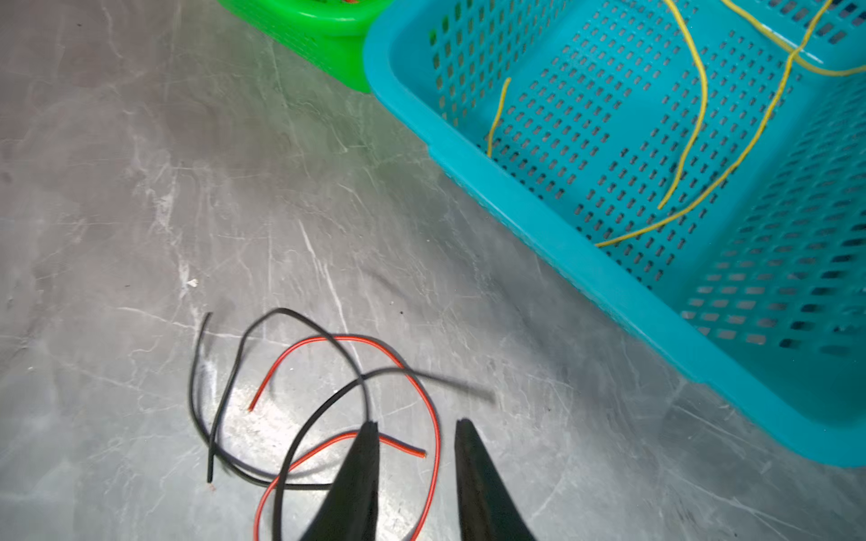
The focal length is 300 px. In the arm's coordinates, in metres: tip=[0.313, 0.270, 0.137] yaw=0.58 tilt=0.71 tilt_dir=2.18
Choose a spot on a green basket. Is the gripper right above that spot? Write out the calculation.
Green basket: pixel (323, 29)
Going straight down, the gripper lands at: (429, 386)
Offset right in the image ≈ -0.061 m
Offset up in the image ≈ 0.187 m
Image right, in the arm's axes = (cos(yaw), sin(yaw)) = (cos(0.58), sin(0.58)) = (0.836, 0.548)
Image up, in the arm's axes = (-sin(yaw), cos(yaw)) = (-0.548, 0.836)
Move = offset right × image right + offset up × image up = -0.061 × (0.836, 0.548) + 0.187 × (-0.548, 0.836) = (-0.153, 0.123) m
New position = tip + move = (0.313, 0.270) + (-0.153, 0.123) = (0.160, 0.393) m
Distance to move = √((-0.153)² + 0.123²) = 0.196 m
Lined up (within 0.02 m)? 0.196 ≥ 0.02, so no
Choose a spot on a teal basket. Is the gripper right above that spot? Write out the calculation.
Teal basket: pixel (738, 288)
Going straight down, the gripper lands at: (429, 386)
Offset right in the image ≈ 0.189 m
Offset up in the image ≈ 0.060 m
Image right, in the arm's axes = (cos(yaw), sin(yaw)) = (cos(0.58), sin(0.58)) = (0.836, 0.548)
Image up, in the arm's axes = (-sin(yaw), cos(yaw)) = (-0.548, 0.836)
Move = offset right × image right + offset up × image up = 0.189 × (0.836, 0.548) + 0.060 × (-0.548, 0.836) = (0.125, 0.154) m
New position = tip + move = (0.313, 0.270) + (0.125, 0.154) = (0.438, 0.424) m
Distance to move = √(0.125² + 0.154²) = 0.198 m
Lined up (within 0.02 m)? 0.198 ≥ 0.02, so no
